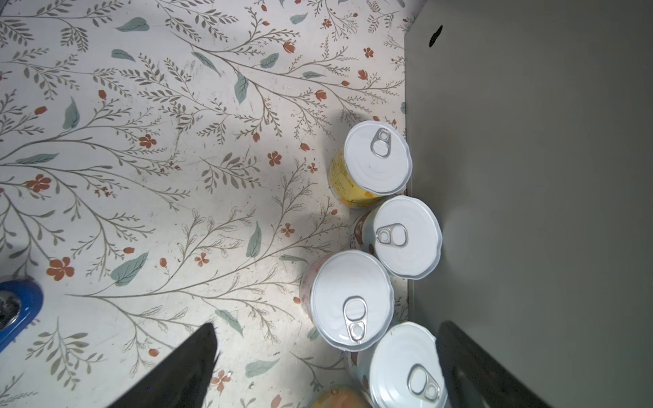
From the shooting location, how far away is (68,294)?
7.63 inches

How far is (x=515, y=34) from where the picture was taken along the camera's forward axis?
0.593 feet

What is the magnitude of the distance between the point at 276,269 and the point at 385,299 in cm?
11.2

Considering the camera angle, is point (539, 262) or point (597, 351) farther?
point (539, 262)

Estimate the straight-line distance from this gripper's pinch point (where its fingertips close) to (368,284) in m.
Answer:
0.113

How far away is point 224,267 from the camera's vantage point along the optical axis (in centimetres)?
22.8

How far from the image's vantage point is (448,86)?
0.249 metres

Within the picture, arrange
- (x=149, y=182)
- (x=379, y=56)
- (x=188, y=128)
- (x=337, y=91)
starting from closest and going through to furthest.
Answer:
1. (x=149, y=182)
2. (x=188, y=128)
3. (x=337, y=91)
4. (x=379, y=56)

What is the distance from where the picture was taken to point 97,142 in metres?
0.224

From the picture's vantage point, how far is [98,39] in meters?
0.245

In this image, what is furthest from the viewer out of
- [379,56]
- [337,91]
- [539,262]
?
[379,56]

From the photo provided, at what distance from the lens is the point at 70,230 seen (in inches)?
8.01

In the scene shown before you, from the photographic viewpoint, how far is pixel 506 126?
179mm

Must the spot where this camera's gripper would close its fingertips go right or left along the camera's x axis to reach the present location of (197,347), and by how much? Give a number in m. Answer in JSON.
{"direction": "left", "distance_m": 0.045}

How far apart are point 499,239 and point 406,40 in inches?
12.39

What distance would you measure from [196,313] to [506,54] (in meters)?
0.341

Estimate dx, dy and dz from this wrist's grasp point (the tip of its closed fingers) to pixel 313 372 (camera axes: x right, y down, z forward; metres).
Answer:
(-0.013, 0.106, 0.133)

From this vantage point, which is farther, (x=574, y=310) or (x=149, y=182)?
(x=149, y=182)

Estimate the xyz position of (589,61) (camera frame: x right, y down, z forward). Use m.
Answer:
(0.153, -0.078, 0.133)

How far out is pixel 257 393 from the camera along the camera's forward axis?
212 millimetres

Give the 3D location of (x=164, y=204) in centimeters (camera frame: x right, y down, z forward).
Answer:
(-16.1, 0.0, 22.7)

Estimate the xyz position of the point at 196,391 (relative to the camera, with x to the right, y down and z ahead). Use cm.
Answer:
(-4.7, 6.3, 8.1)

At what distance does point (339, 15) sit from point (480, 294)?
37.9 cm

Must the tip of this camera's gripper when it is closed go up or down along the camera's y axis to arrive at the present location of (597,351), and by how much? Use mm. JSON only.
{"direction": "down", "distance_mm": 19}

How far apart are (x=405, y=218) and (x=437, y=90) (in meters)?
0.153

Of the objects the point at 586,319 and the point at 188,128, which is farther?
the point at 188,128

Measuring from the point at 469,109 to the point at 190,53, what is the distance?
0.310m
